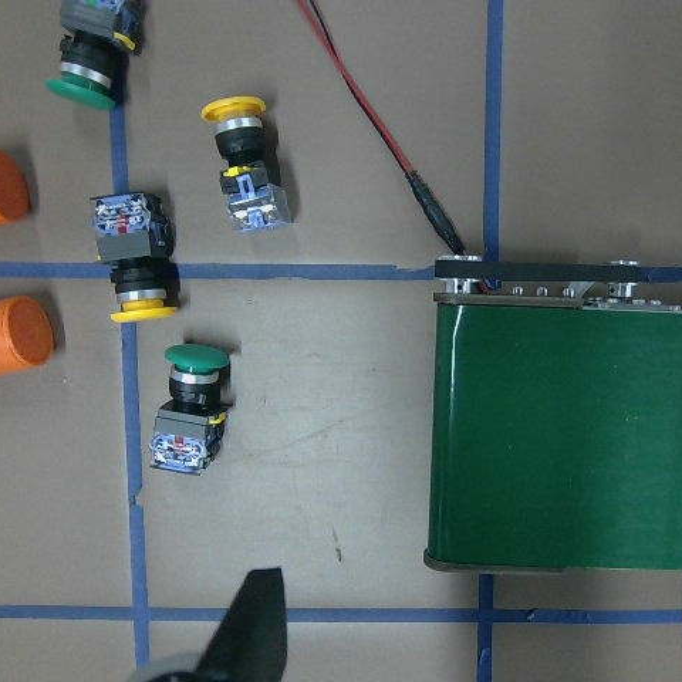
[request] Which way, rightward or leftward in the camera's view, must the green-capped button @ (192, 358) be slid to knock into the orange cylinder @ (13, 340)?
[reply] leftward
[request] Which side of the green-capped button @ (192, 358), left or right in the image, would need padding to protect it from a sideways knock against the orange cylinder @ (13, 340)?
[reply] left
